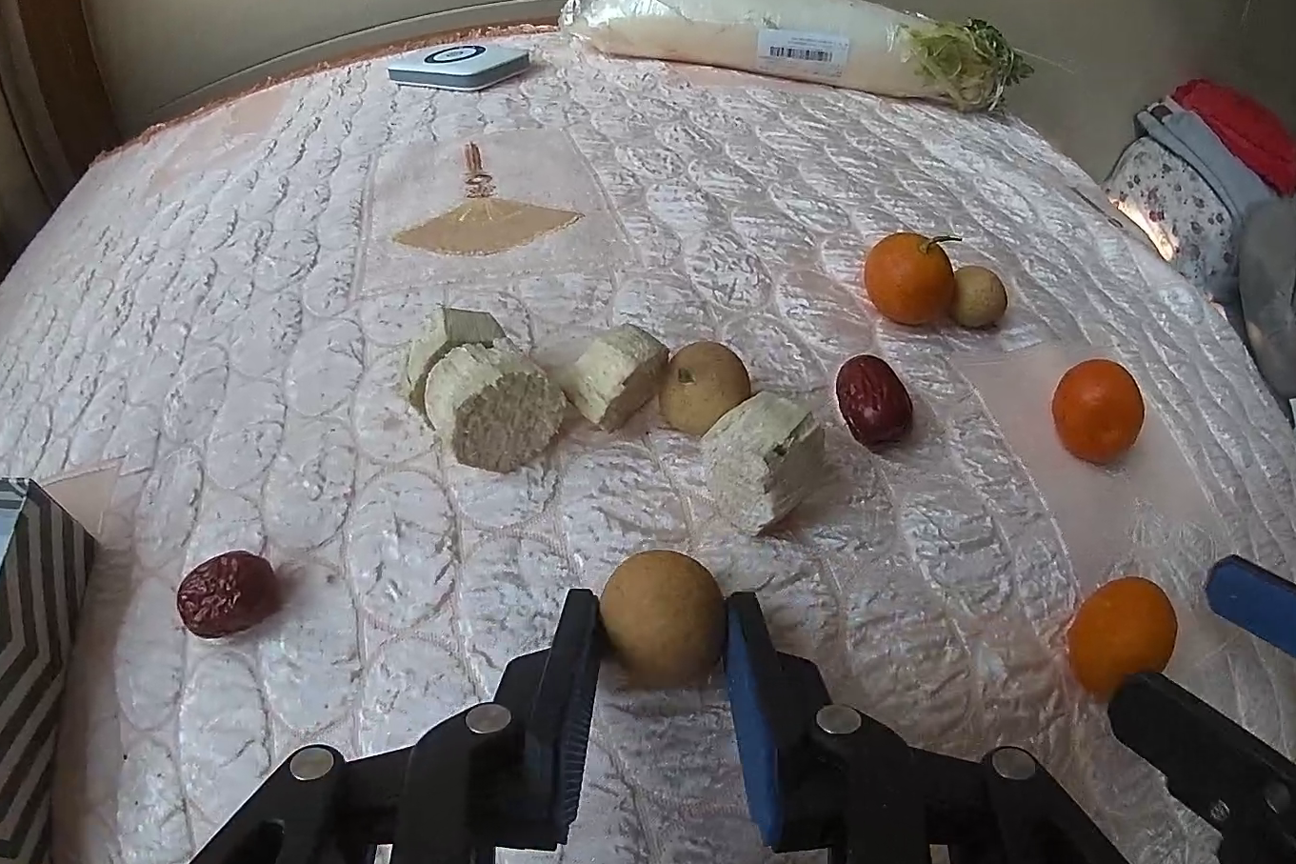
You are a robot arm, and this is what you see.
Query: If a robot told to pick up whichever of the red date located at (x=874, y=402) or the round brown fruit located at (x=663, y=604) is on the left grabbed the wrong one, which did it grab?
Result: The red date.
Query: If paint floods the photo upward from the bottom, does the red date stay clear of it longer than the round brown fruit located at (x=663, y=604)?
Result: Yes.
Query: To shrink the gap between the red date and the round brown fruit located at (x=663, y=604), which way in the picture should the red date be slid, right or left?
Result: Left.
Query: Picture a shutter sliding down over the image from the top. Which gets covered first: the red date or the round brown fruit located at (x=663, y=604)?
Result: The red date.
